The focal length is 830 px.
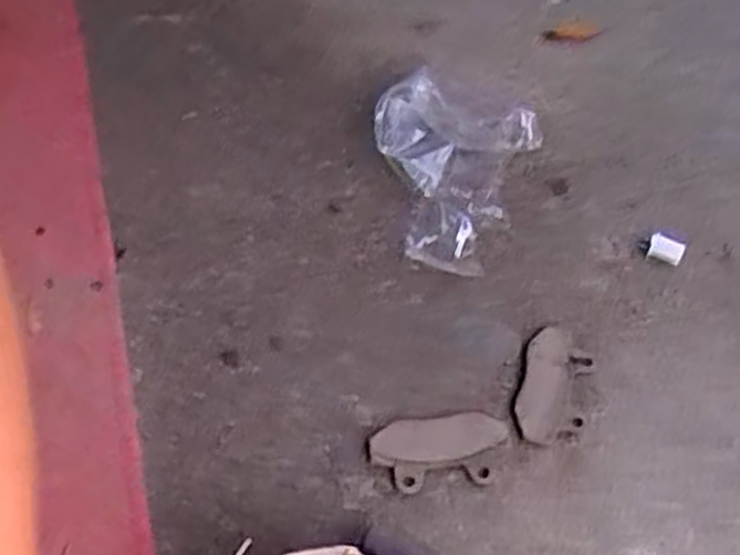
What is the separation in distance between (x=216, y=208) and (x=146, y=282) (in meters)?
0.07

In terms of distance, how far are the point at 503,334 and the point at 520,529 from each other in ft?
0.36

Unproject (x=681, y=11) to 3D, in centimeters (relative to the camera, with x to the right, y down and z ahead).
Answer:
(22.4, -19.1, 59.0)

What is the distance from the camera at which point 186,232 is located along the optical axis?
51.4 centimetres

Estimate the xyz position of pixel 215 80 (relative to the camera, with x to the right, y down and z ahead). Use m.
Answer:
(-0.114, -0.145, 0.617)

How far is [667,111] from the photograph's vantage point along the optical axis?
0.55m

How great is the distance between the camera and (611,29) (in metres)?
0.56

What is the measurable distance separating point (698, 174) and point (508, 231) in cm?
13.1

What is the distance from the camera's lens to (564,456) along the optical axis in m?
0.44

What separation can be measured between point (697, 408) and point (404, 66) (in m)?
0.29

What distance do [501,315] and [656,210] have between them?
0.12 m

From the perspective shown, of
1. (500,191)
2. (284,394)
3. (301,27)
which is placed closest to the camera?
(284,394)

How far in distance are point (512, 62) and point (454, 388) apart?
9.88 inches

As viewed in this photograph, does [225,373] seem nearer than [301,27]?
Yes

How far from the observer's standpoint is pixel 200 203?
53.7cm

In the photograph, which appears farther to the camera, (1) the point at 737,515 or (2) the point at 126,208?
(2) the point at 126,208

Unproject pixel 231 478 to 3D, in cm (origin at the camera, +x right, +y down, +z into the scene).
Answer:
(-7.1, 10.4, 43.3)

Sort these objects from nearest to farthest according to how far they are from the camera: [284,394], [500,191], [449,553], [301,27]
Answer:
[449,553] < [284,394] < [500,191] < [301,27]

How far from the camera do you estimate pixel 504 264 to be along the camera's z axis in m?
0.50

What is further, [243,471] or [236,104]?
[236,104]

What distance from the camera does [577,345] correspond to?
468 mm

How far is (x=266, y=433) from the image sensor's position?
0.45m

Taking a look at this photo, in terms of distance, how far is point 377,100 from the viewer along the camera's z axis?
21.13 inches
